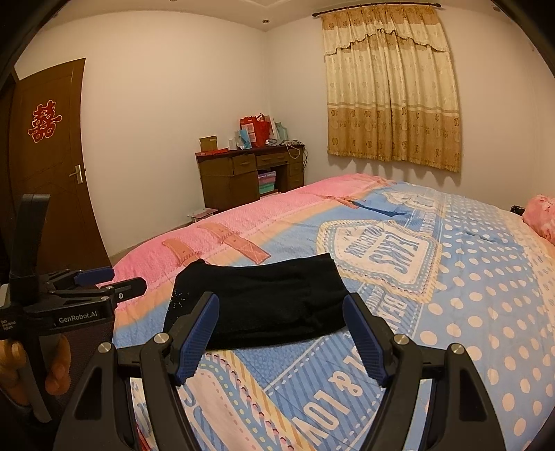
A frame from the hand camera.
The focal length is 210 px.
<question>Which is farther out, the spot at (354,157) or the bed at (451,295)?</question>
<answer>The spot at (354,157) is more distant.</answer>
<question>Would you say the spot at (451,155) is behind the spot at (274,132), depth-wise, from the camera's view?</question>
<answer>nope</answer>
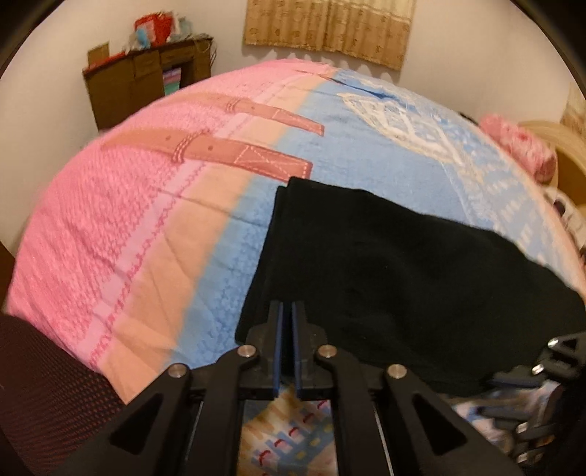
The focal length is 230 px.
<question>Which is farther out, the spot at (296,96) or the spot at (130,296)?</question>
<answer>The spot at (296,96) is more distant.</answer>
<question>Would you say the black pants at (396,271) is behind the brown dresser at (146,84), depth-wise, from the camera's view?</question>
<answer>nope</answer>
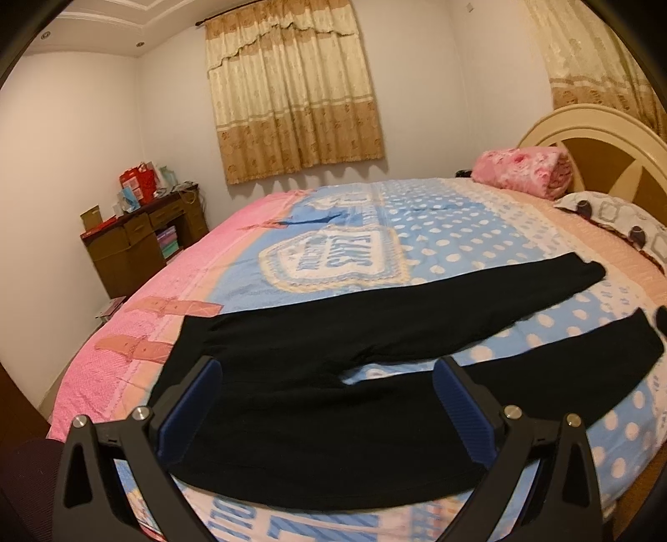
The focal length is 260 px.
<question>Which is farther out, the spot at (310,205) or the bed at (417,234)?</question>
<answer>The spot at (310,205) is more distant.</answer>
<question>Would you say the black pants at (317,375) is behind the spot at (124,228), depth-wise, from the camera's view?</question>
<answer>nope</answer>
